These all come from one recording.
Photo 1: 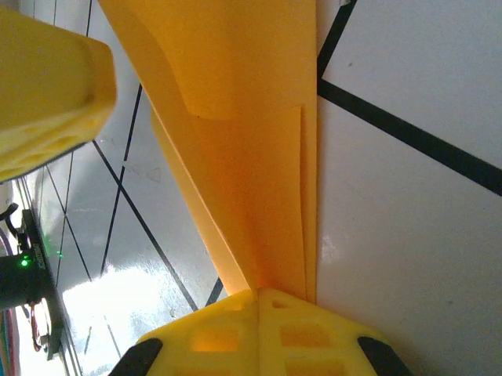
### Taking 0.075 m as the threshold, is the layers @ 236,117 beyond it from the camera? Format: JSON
{"result": true}

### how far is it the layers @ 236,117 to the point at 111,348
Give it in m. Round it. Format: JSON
{"result_m": 0.20}

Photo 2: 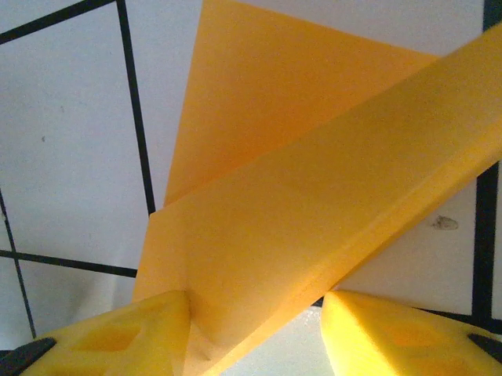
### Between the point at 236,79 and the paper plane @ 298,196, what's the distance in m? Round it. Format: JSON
{"result_m": 0.04}

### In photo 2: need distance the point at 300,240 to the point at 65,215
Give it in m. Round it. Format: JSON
{"result_m": 0.11}

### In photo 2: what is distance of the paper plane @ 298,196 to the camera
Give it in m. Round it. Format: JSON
{"result_m": 0.08}

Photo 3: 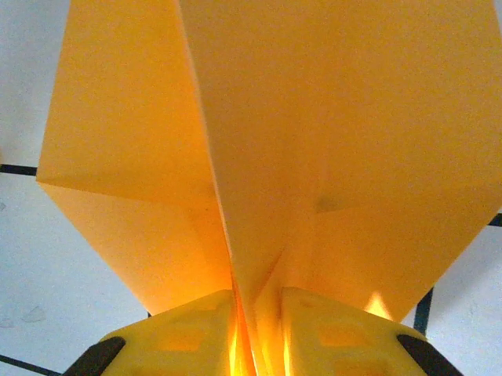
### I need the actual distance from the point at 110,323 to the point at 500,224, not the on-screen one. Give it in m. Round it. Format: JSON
{"result_m": 0.15}

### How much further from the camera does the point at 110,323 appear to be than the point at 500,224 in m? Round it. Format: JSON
{"result_m": 0.05}

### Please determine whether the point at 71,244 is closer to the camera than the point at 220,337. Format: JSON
{"result": false}

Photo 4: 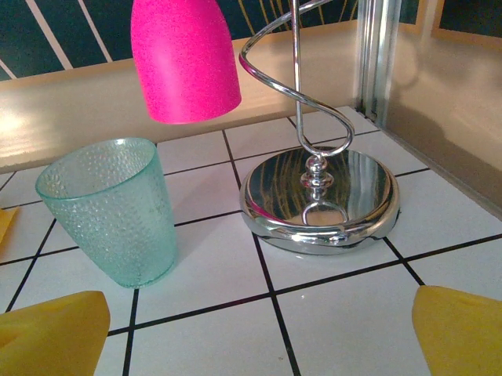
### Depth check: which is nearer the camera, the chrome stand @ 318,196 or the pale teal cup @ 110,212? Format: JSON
{"result": "pale teal cup"}

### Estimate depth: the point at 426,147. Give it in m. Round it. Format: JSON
{"result_m": 0.43}

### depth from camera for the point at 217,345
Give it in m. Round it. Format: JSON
{"result_m": 0.19}

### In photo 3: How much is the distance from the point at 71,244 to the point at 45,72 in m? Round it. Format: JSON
{"result_m": 0.07}

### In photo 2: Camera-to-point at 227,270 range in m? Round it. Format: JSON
{"result_m": 0.09}

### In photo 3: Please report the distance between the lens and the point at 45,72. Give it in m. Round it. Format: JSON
{"result_m": 0.13}

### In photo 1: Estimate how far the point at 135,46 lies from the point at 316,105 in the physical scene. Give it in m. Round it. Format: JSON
{"result_m": 0.08}

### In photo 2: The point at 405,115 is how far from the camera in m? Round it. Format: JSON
{"result_m": 0.07}

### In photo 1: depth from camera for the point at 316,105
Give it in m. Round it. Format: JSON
{"result_m": 0.08}

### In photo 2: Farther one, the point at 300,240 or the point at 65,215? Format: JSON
{"result": "point at 65,215"}

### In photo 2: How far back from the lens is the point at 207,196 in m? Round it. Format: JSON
{"result_m": 0.10}

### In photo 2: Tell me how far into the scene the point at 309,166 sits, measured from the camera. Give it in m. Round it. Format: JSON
{"result_m": 0.08}

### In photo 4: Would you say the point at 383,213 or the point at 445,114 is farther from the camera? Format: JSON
{"result": "point at 445,114"}

